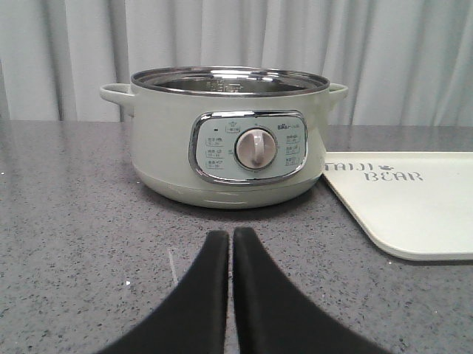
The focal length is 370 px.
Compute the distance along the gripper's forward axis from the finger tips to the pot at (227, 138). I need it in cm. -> 23.1
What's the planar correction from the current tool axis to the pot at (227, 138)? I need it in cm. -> right 0.3 / down 3.6
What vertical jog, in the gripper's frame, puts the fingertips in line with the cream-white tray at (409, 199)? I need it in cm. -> down 13.2
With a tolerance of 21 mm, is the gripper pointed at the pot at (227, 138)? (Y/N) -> N
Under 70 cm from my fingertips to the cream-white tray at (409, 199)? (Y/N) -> Y
